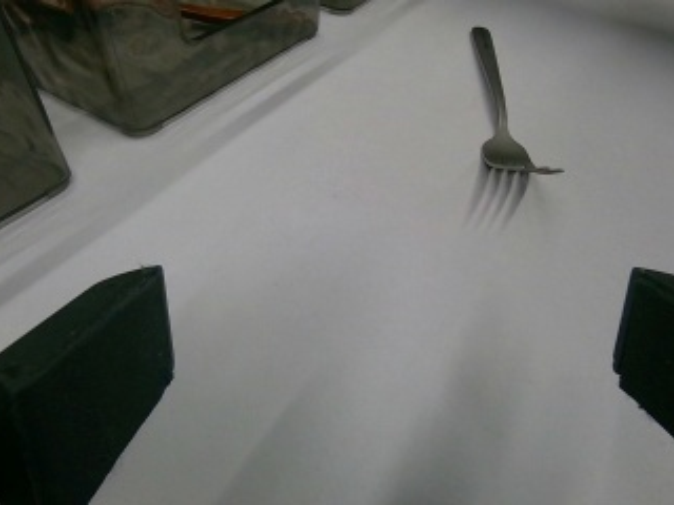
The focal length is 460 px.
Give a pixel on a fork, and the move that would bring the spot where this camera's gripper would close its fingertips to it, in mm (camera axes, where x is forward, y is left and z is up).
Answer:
(500, 114), offset (127, -73, 80)

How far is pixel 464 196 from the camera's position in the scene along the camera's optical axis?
19.6 cm

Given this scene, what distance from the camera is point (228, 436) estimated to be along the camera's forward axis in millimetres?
125

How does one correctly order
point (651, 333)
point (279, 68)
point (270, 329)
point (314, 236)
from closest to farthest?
point (651, 333), point (270, 329), point (314, 236), point (279, 68)

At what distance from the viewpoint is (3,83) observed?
14.9 cm

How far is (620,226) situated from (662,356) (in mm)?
137

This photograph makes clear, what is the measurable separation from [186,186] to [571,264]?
15.7 centimetres

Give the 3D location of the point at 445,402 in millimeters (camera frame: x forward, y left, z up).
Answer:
(134, -32, -45)

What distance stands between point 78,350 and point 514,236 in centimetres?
16.1

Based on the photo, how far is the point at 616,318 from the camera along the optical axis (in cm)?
15.9

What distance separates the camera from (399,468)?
0.399 feet

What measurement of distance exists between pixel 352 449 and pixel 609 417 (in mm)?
79

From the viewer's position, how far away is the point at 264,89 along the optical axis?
241mm

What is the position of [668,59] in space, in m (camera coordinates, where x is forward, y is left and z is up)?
(0.304, -0.228, 0.133)

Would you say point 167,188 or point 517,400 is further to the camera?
point 167,188

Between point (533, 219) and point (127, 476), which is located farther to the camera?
point (533, 219)

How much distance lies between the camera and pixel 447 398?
0.135 m

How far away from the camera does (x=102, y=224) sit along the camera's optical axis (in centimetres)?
17.2
